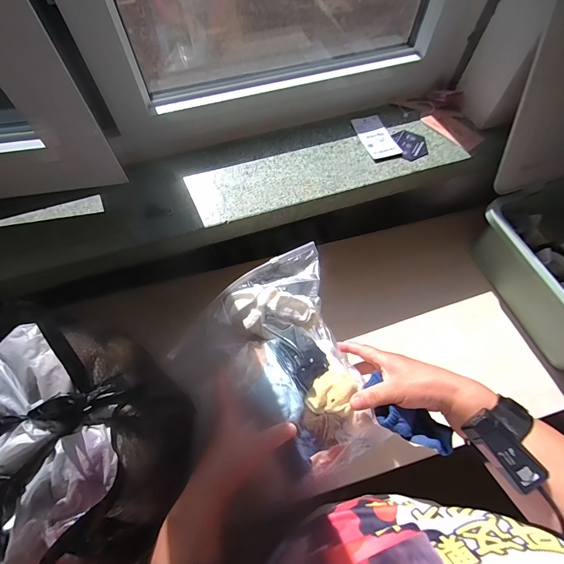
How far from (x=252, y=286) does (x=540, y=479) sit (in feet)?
1.239

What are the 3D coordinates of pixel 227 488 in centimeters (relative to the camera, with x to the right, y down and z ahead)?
(-5.3, 20.1, 31.6)

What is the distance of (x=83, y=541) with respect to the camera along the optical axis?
0.257 metres

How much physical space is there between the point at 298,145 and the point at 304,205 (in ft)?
0.404

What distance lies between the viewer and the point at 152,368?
16.77 inches

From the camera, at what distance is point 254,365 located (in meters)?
0.429

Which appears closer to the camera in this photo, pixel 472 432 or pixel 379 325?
pixel 472 432

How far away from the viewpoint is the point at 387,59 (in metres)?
0.593

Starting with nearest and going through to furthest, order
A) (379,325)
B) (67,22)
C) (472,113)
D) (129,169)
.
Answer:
(67,22) → (129,169) → (472,113) → (379,325)

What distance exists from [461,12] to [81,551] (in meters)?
0.816

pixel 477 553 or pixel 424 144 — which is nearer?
pixel 477 553

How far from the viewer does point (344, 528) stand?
0.981 ft

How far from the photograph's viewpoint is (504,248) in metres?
0.541

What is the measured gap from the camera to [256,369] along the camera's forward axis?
422 mm

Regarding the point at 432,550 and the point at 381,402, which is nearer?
the point at 432,550

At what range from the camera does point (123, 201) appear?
18.88 inches

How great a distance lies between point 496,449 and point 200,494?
0.913 ft

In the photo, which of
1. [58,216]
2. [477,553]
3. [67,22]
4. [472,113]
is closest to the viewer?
[477,553]

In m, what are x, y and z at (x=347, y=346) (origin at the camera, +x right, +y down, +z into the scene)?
(0.091, 0.090, 0.455)

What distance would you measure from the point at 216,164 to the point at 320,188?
17.2 cm

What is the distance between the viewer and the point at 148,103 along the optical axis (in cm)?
47.6

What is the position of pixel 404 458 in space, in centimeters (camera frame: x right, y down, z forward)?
(17.9, 25.9, 47.5)

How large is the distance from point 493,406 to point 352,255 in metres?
0.498
